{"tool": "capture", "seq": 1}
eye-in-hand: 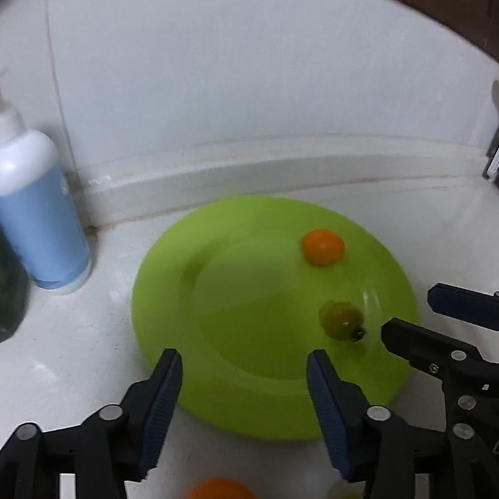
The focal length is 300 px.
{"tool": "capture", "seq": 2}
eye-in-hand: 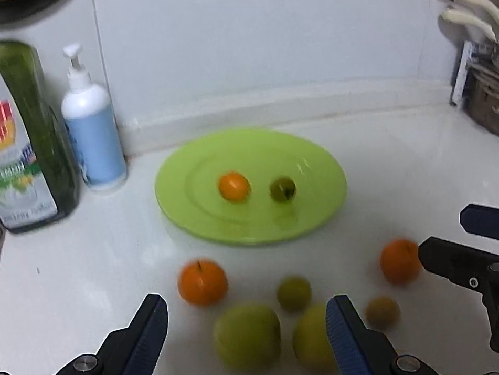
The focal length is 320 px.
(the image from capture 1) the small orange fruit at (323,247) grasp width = 1.5 inches
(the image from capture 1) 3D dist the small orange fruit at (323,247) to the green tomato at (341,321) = 2.6 inches
